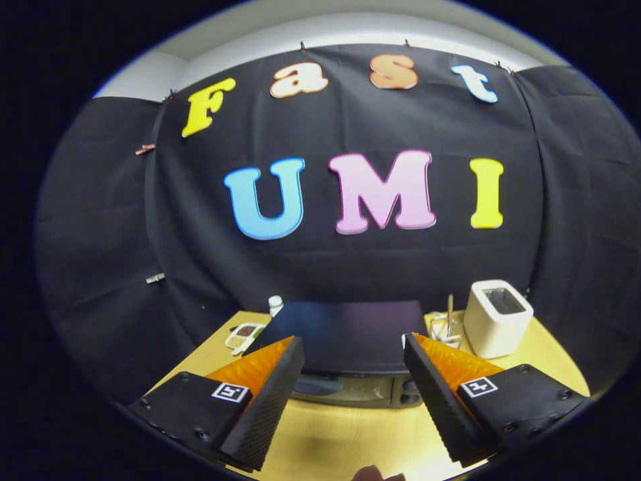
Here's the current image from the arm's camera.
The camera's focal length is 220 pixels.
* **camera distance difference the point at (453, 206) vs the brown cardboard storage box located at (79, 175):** Not in frame
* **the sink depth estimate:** Not visible
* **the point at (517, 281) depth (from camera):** 592 mm
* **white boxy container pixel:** (497, 317)
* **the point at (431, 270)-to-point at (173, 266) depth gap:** 154 mm
